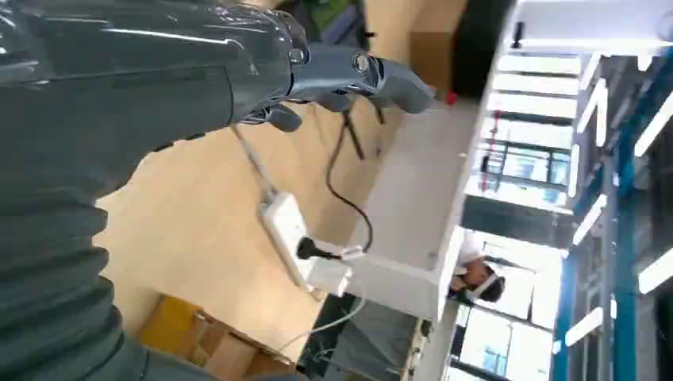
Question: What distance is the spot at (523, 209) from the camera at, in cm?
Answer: About 73.0 cm from the camera.

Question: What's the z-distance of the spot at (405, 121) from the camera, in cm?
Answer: 101.6 cm.

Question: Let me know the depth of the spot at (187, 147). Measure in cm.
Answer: 37.2 cm.

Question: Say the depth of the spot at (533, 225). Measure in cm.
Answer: It's about 72.3 cm away.

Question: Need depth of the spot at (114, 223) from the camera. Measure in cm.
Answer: 31.5 cm, roughly.

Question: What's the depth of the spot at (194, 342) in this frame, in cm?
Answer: Approximately 34.3 cm.

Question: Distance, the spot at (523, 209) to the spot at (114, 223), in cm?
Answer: Somewhere around 73.3 cm.

